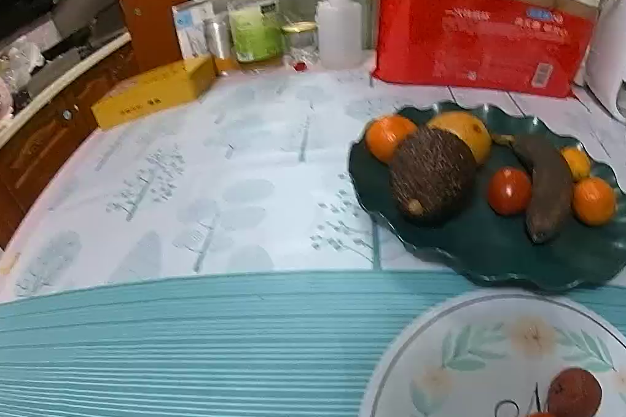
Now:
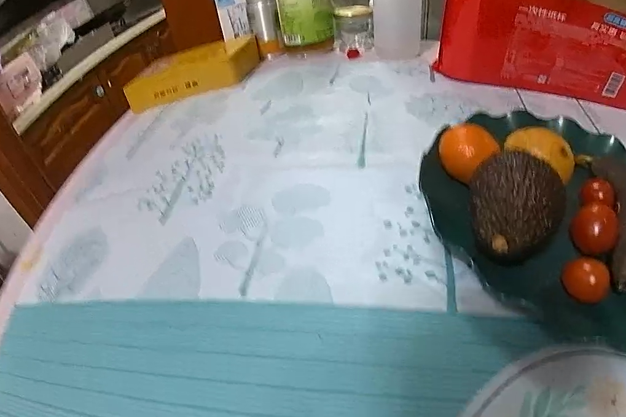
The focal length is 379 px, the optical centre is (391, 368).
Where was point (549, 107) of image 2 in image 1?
[477, 98]
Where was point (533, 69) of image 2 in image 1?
[463, 67]
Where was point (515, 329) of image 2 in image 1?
[436, 280]
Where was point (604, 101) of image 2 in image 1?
[534, 91]
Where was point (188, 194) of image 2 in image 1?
[151, 196]
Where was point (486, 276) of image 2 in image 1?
[406, 237]
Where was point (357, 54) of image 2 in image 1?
[304, 67]
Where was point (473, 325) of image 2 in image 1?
[396, 279]
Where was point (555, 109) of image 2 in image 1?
[483, 99]
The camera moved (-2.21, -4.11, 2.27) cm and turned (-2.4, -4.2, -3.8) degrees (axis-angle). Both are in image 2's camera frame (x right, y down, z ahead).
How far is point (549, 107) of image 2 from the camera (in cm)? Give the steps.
In image 1: (477, 98)
Lens distortion: too large to triangulate
Depth by eye ≈ 32.5 cm
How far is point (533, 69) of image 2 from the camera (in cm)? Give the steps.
In image 1: (463, 67)
Lens distortion: too large to triangulate
Depth by eye ≈ 30.6 cm
